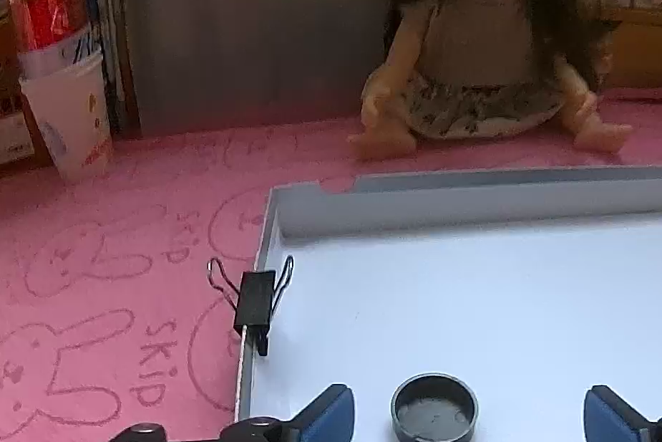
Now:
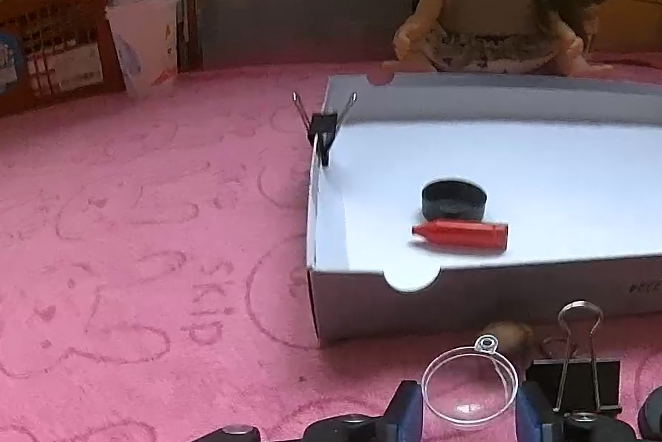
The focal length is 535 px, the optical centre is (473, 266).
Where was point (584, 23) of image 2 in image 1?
[595, 63]
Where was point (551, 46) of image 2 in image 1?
[556, 97]
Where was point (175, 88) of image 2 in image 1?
[110, 166]
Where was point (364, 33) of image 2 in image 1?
[328, 82]
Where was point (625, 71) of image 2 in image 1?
[642, 115]
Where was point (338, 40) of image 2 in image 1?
[297, 92]
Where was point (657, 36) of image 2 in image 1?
out of view
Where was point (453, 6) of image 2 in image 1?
[434, 51]
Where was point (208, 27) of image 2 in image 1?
[145, 84]
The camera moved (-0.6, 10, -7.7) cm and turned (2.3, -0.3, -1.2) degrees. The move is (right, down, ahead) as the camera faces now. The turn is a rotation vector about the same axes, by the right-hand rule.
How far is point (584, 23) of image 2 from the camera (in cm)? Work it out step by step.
In image 1: (595, 63)
Lens distortion: too large to triangulate
Depth by eye ~ 51.4 cm
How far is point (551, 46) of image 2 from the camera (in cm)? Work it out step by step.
In image 1: (556, 97)
Lens distortion: too large to triangulate
Depth by eye ~ 49.4 cm
